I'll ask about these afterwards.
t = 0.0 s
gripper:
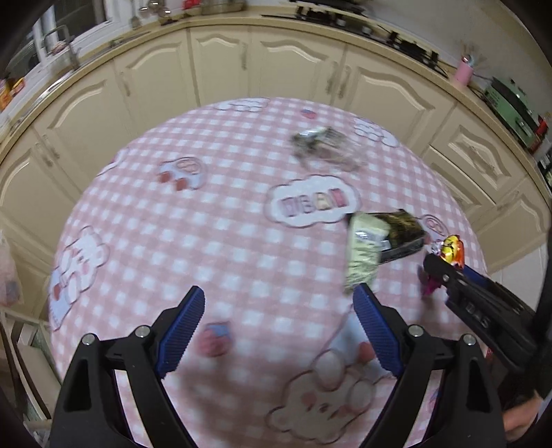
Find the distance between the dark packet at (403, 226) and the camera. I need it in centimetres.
Approx. 18.5 centimeters.
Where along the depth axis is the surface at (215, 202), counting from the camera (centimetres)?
Approx. 19.8 centimeters.
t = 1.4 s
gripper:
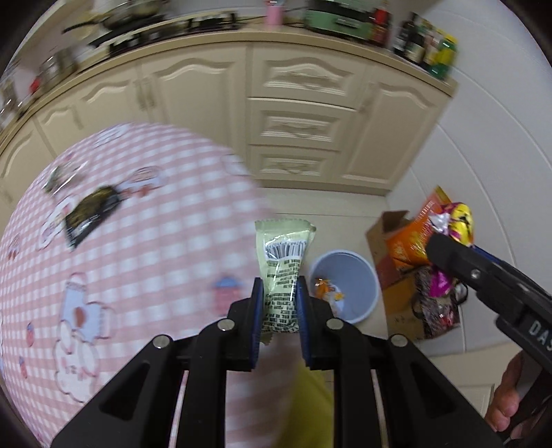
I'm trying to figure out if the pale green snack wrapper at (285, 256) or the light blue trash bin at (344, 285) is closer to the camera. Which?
The pale green snack wrapper.
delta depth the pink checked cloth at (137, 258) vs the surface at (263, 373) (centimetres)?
Approx. 3.3 centimeters.
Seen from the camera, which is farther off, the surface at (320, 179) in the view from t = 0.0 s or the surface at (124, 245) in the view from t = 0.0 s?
The surface at (320, 179) in the view from t = 0.0 s.
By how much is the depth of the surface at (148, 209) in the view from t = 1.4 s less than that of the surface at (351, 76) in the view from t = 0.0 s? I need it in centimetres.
38.0 centimeters.
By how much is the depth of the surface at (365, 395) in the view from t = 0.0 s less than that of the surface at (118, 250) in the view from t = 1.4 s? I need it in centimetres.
3.2 centimeters.
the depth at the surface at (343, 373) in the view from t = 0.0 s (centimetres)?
Approx. 13.5 centimeters.
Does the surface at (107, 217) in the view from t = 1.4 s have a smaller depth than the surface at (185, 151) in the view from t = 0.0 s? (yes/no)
Yes.
